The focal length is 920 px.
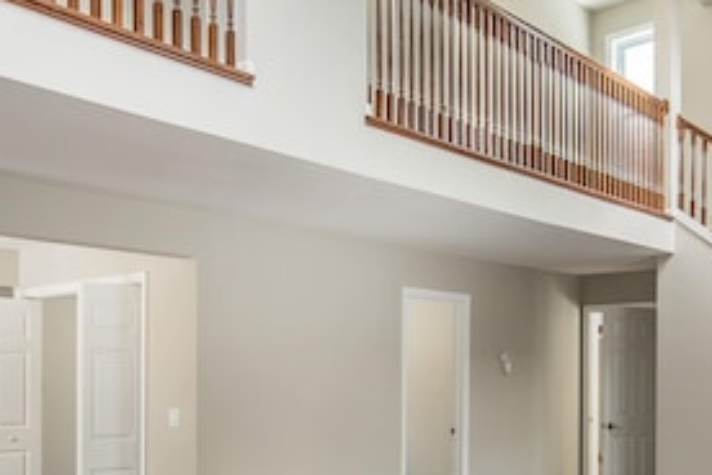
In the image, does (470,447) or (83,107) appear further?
(470,447)

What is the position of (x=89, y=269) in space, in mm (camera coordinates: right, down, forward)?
(-1917, 227, 6624)

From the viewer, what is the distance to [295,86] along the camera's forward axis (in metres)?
4.10

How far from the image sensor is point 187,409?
5683mm

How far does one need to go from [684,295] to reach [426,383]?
3766mm

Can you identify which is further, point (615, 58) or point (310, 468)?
point (615, 58)

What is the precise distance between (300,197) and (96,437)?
2330mm

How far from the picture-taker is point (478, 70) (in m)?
5.45

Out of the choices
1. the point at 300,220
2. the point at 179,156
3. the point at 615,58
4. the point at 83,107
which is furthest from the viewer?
the point at 615,58

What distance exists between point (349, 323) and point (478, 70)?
213 centimetres

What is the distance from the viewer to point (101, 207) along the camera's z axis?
17.0ft

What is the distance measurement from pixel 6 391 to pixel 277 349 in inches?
98.3

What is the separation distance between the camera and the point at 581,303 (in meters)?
9.16

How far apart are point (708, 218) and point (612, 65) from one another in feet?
9.51

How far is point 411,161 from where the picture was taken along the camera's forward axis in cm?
477

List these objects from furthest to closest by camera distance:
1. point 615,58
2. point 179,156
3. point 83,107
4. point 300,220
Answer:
1. point 615,58
2. point 300,220
3. point 179,156
4. point 83,107

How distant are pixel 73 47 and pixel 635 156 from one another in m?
5.13

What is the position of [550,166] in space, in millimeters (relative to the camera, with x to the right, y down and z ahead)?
(1282, -471, 6061)

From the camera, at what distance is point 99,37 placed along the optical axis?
10.8ft

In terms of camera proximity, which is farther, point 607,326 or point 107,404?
point 607,326

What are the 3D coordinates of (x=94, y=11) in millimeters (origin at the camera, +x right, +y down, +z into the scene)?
(-954, -824, 3338)

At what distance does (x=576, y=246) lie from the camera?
7047 mm

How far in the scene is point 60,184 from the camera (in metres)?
4.92
